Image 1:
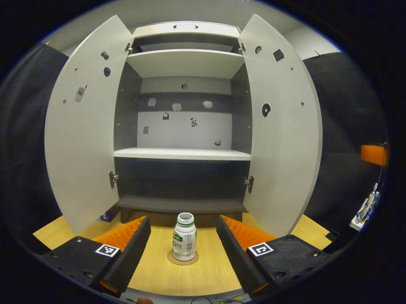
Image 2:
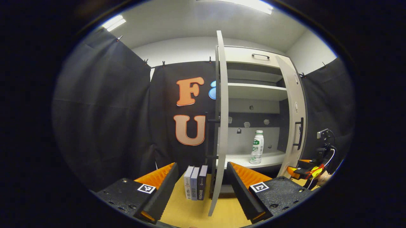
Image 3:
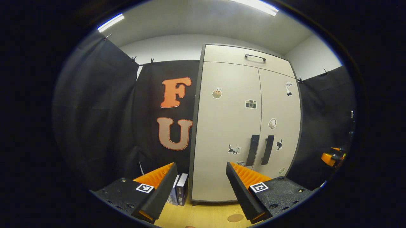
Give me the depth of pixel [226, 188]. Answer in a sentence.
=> I'd estimate 12.9 inches.
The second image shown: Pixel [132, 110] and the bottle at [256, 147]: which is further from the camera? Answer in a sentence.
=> Pixel [132, 110] is farther.
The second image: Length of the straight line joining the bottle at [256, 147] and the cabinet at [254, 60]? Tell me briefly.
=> 21.1 inches
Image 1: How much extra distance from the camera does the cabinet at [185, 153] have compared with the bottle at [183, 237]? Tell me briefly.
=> Roughly 8.0 inches.
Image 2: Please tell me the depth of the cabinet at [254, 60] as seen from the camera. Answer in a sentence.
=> That's 17.2 inches.
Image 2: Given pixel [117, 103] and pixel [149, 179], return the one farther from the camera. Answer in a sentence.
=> Pixel [117, 103] is the more distant one.
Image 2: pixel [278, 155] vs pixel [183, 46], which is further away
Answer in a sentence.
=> My answer is pixel [183, 46].
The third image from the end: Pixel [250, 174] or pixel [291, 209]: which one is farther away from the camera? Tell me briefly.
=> Probably pixel [250, 174].
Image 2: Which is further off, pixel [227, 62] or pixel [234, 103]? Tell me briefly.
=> pixel [234, 103]
